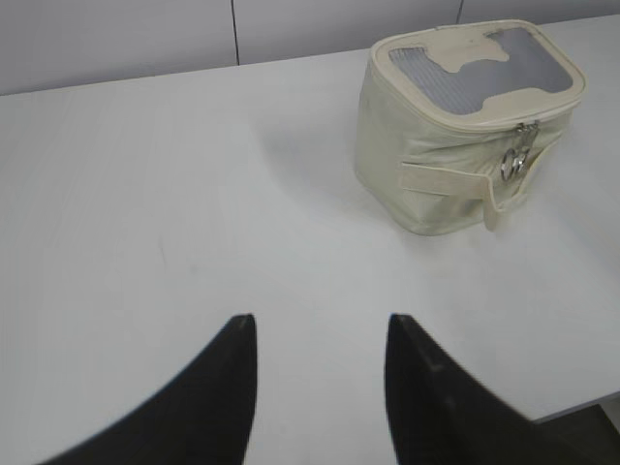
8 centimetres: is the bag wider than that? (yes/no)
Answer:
Yes
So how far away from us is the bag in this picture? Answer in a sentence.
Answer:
It's roughly 36.8 centimetres from the lens.
